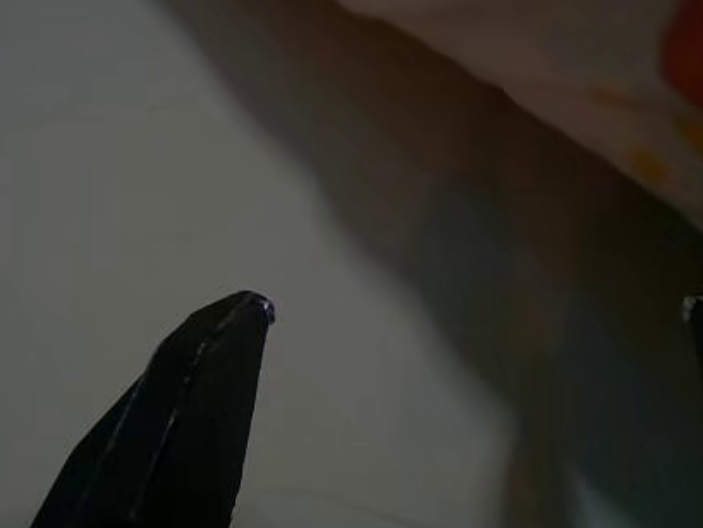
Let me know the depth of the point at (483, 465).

Maybe 0.142 m.

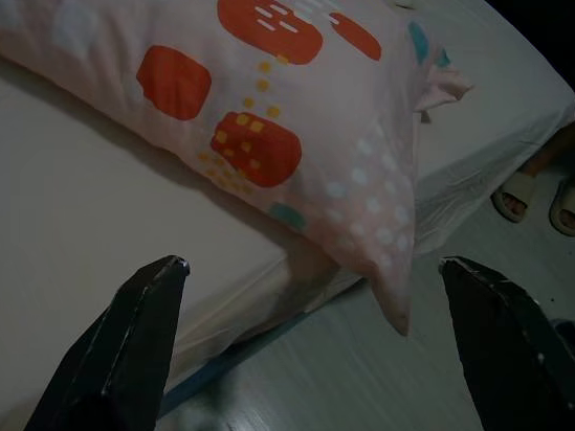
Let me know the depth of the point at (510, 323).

Maybe 0.081 m.

